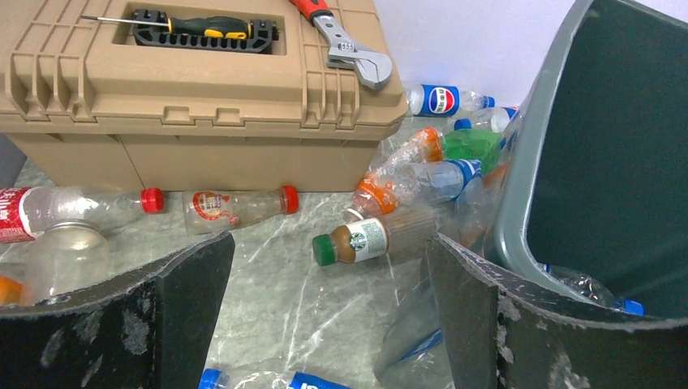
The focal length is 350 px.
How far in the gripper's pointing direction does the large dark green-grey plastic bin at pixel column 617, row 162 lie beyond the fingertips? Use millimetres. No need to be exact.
181 millimeters or so.
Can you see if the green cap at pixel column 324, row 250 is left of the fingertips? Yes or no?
Yes.
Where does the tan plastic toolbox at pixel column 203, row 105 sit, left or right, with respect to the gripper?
left
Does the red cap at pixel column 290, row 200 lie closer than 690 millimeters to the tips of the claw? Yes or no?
Yes.
